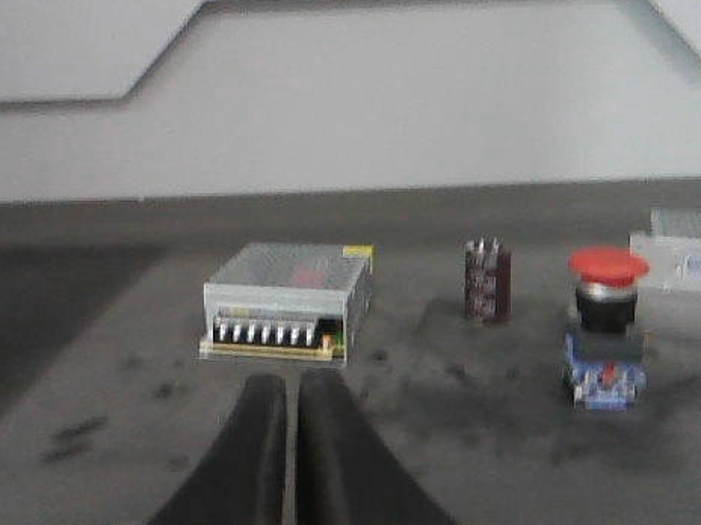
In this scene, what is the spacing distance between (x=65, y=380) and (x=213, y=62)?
1.879 ft

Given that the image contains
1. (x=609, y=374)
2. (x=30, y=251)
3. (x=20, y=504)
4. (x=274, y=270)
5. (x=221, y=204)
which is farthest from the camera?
(x=221, y=204)

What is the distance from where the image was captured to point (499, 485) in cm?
34.2

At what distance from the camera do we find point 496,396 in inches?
16.70

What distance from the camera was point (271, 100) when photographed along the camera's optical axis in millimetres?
939

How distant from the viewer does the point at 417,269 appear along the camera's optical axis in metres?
0.65

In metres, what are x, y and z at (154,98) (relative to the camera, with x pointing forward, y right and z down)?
(0.926, -0.247, -0.207)

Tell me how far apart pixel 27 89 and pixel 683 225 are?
0.73 metres

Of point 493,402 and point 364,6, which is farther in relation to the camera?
point 364,6

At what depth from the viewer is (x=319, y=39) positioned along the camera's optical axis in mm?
919

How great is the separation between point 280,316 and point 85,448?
145 mm

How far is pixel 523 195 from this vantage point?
2.996ft

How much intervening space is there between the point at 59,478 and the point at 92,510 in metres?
0.03

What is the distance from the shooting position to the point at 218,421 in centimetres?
39.5

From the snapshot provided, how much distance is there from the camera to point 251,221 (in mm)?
824

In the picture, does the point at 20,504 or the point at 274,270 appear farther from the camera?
the point at 274,270

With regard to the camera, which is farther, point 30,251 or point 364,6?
point 364,6

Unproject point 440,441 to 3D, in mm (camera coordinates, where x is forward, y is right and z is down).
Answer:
(377, 44, 88)

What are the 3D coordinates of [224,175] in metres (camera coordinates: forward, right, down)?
(0.967, -0.165, -0.114)

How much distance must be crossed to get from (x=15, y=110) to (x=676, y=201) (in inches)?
31.24

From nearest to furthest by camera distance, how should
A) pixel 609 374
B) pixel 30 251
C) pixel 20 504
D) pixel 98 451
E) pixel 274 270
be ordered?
pixel 20 504 → pixel 98 451 → pixel 609 374 → pixel 274 270 → pixel 30 251

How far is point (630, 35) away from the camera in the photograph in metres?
0.95

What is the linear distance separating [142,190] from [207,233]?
0.23 m
